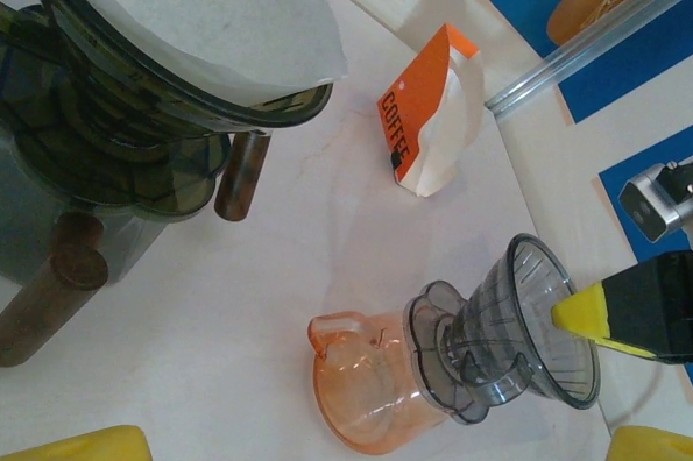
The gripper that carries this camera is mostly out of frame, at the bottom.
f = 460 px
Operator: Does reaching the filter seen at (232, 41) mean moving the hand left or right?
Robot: left
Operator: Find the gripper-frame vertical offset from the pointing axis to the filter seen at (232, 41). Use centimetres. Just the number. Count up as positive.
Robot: 7.7
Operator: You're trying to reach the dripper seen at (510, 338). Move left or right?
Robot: right
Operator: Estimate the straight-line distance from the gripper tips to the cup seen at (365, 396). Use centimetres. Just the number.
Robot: 21.8
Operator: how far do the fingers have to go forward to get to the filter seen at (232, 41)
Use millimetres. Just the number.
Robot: 74
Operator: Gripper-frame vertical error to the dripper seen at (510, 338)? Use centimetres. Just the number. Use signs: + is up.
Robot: -5.6
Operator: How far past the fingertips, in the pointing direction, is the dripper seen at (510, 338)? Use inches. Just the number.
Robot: 5.1
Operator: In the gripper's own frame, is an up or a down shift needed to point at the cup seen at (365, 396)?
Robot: down
